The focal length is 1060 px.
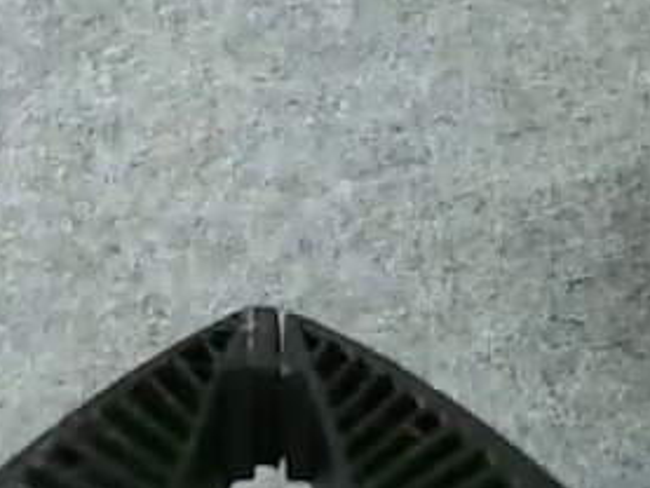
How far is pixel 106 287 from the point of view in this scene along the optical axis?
22.4 centimetres

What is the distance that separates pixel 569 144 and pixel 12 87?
12.7cm

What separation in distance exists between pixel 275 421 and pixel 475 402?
83 millimetres

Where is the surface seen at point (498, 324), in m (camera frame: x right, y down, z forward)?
(0.032, 0.015, 0.197)

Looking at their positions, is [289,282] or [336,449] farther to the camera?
[289,282]

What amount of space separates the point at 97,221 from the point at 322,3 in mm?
66

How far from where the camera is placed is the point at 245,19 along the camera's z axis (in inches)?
8.87

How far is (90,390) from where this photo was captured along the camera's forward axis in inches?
8.67

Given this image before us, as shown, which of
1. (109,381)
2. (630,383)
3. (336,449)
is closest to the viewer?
(336,449)

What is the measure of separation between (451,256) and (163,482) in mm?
113

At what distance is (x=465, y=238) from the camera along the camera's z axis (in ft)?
0.66

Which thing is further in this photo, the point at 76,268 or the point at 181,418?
the point at 76,268

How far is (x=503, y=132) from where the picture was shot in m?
0.20

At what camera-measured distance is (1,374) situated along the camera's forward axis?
22.9 centimetres

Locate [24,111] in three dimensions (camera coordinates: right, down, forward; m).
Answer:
(-0.068, -0.030, 0.241)

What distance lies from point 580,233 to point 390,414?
3.92 inches

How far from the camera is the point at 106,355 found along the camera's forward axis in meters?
0.22

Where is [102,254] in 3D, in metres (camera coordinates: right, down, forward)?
(-0.047, 0.002, 0.226)

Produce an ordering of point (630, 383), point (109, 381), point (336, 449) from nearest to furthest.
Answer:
1. point (336, 449)
2. point (630, 383)
3. point (109, 381)

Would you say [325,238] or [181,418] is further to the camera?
[325,238]

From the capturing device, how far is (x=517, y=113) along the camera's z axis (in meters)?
0.20

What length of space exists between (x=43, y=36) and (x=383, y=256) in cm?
9.9

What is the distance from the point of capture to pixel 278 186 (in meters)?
0.22
